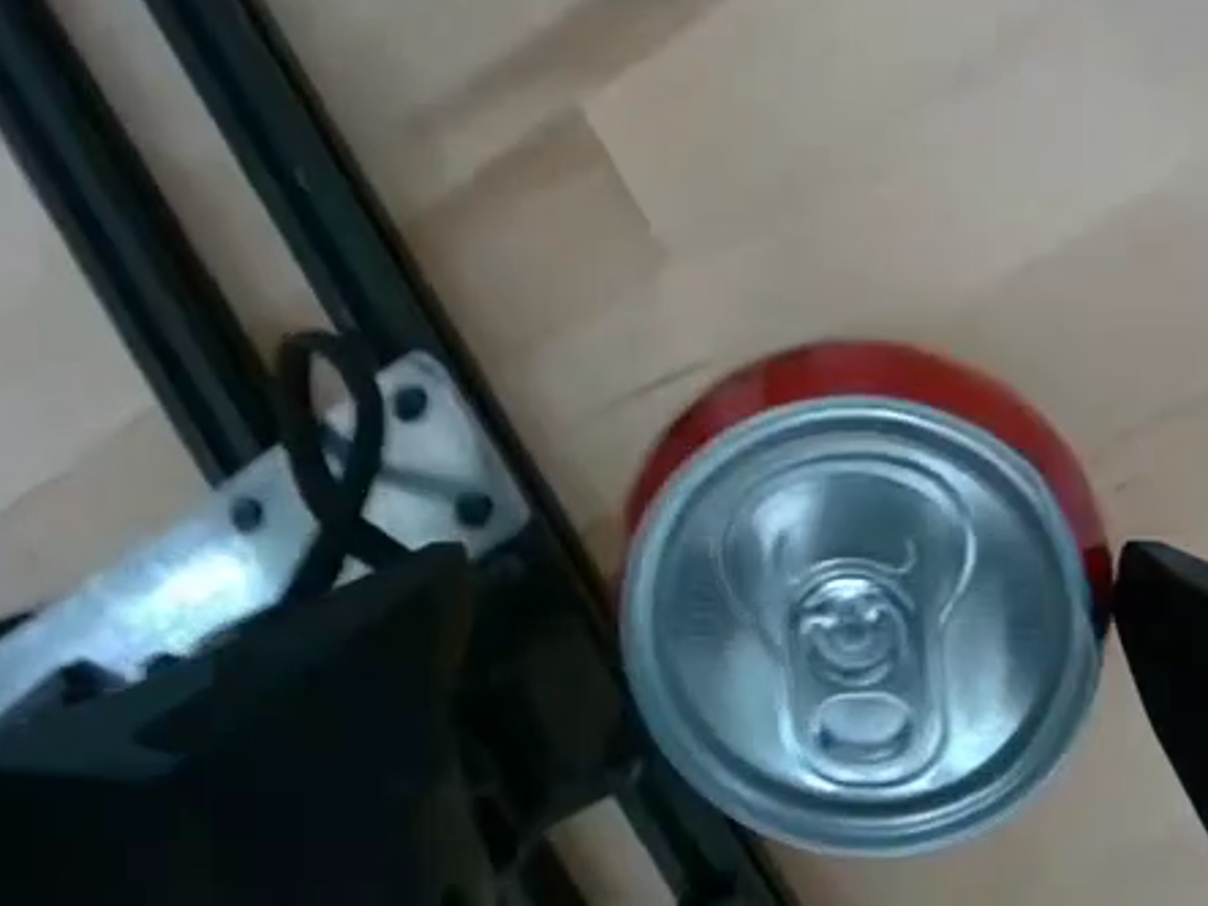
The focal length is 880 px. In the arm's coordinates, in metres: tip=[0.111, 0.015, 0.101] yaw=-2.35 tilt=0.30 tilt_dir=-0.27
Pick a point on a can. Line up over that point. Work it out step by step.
Can: pixel (869, 569)
Where the gripper would land: (780, 579)
Gap right in the picture ≈ 0.011 m
Gap up in the picture ≈ 0.003 m
Picture right, in the arm's axes = (cos(yaw), sin(yaw)) = (cos(-2.35), sin(-2.35)) = (-0.703, -0.711)
Picture up, in the arm's axes = (-sin(yaw), cos(yaw)) = (0.711, -0.703)
Move = gap right × picture right + gap up × picture up = 0.011 × (-0.703, -0.711) + 0.003 × (0.711, -0.703) = (-0.006, -0.010) m
Goal = tip + move = (0.111, 0.015) + (-0.006, -0.010) = (0.105, 0.005) m
Distance to move = √((-0.006)² + (-0.010)²) = 0.012 m
Already lined up (within 0.02 m)? 0.012 < 0.02, so yes
